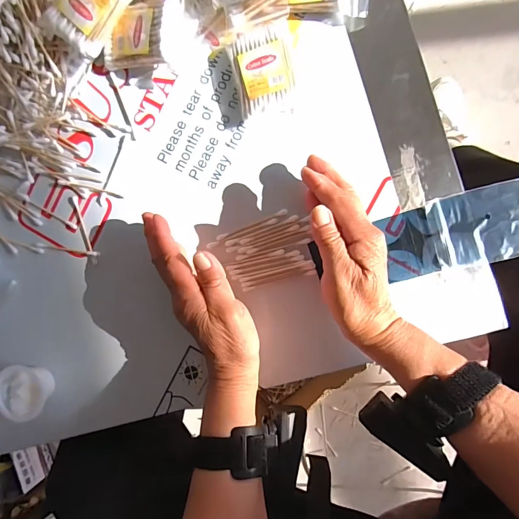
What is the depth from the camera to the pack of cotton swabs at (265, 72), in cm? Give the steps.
Opposite edges: (256, 30), (274, 111)
True span across the line of sight ≈ 7.7 cm
Apparent span = √((274 - 256)² + (111 - 30)²) = 83 px
Focal length ≈ 360 px
Distance from the camera = focal length · true span / apparent span = 360 · 7.7 / 83 = 33.4 cm
